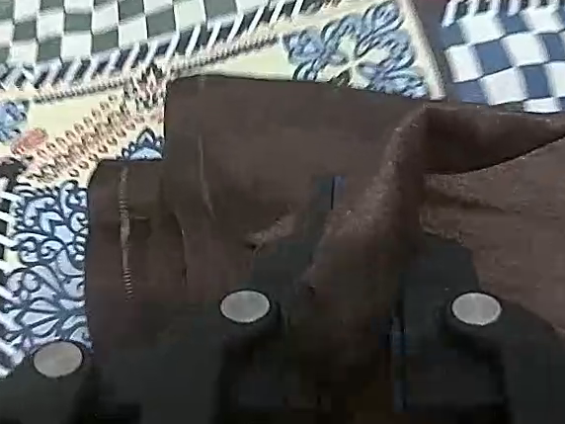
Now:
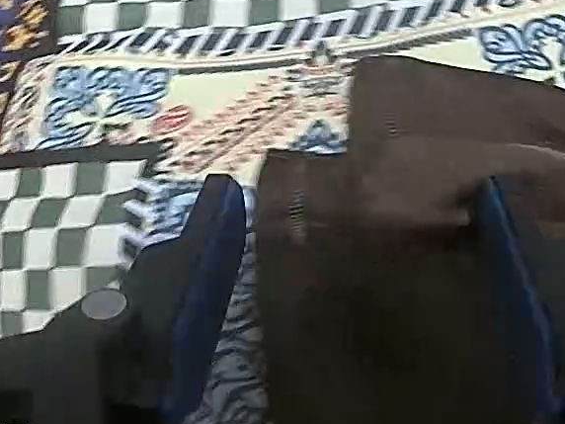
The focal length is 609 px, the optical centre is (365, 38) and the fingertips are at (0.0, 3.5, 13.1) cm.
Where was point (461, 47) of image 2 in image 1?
[269, 54]
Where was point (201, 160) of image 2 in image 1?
[52, 171]
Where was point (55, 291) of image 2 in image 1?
out of view
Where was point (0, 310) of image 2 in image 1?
out of view
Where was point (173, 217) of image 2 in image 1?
[29, 220]
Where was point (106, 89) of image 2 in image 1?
out of view
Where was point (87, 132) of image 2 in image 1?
out of view
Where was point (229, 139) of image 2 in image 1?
[75, 152]
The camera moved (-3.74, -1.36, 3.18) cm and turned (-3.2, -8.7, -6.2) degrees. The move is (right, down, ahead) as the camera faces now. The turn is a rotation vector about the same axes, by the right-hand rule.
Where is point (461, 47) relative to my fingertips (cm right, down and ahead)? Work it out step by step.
Match in image 1: (269, 54)
Lens distortion: small
Corrected for the turn = (269, 54) rotated by (3.2, 8.7, 6.2) degrees = (363, 15)
Disparity in x = 363 - 461 = -98 px
Pixels from centre = 363 - 365 = -2 px
Depth = (focal length * move right - pixels from centre * move ahead) / disparity = (609 * (-3.74) - (-2) * 3.18) / (-98) = (-2277.66 - (-6.36)) / (-98) = -2271.3 / (-98) = 23.2 cm
Right of the camera = (x - centre x) * depth / focal length = (461 - 365) * 23.2 / 609 = 3.7 cm
Down from the camera = (y - centre y) * depth / focal length = (47 - 38) * 23.2 / 609 = 0.3 cm
From the fingertips = (right, down, depth) - fingertips = (3.7, 0.3, 23.2) - (0.0, 3.5, 13.1) = (3.7, -3.2, 10.1) cm
If I closed now, would that point be between the fingertips? no
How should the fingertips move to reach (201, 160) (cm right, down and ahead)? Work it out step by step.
Match in image 1: (52, 171)
Lens distortion: too large to triangulate
Depth: about 19.7 cm
Right of the camera: about -5.5 cm
Down from the camera: about 4.1 cm
From the fingertips = (right, down, depth) - fingertips = (-5.5, 4.1, 19.7) - (0.0, 3.5, 13.1) = (-5.5, 0.6, 6.6) cm
If I closed now, would that point be between the fingertips? no
